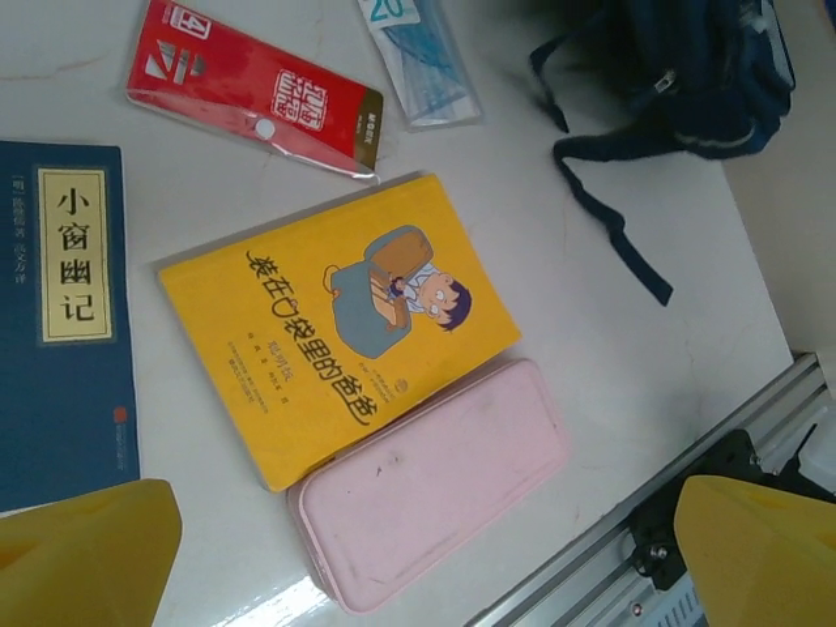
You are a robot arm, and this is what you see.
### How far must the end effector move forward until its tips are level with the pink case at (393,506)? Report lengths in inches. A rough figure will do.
About 6 inches.

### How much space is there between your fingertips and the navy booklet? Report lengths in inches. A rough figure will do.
About 9 inches from the navy booklet.

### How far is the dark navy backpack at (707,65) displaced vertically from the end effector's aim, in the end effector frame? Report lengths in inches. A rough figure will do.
3 inches up relative to the gripper axis.

